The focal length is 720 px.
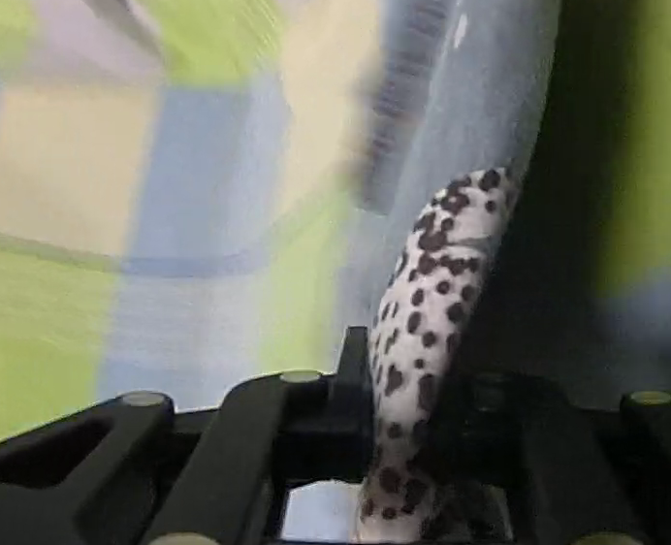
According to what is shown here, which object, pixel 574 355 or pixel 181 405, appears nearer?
pixel 574 355

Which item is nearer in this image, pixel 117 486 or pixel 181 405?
pixel 117 486

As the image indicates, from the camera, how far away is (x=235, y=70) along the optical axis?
59.8 centimetres

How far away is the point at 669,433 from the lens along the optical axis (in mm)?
82

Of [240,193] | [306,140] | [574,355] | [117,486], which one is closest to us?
[117,486]

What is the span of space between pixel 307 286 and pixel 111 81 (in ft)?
0.990

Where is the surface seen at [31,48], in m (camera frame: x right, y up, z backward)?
(-0.280, 0.194, -0.595)

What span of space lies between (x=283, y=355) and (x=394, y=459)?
336 mm

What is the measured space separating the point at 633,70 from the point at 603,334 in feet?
0.263

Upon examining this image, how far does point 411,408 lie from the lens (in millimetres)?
103

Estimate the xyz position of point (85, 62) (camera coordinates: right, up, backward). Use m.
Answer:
(-0.224, 0.179, -0.597)

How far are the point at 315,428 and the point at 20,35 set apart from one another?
62.2cm

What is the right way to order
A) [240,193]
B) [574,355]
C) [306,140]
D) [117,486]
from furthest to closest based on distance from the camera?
[240,193] → [306,140] → [574,355] → [117,486]

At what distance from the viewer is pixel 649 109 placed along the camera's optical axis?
0.192 metres

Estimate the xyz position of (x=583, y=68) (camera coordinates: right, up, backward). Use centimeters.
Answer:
(8.1, 6.6, -22.1)

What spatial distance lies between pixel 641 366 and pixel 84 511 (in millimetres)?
151

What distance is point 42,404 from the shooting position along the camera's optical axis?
1.536 ft

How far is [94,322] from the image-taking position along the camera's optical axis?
508 mm

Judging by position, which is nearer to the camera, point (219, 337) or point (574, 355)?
point (574, 355)

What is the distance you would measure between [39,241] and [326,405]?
479mm

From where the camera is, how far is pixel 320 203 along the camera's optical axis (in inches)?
17.15

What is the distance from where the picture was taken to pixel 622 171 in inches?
7.84

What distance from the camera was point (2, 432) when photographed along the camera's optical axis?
1.477ft
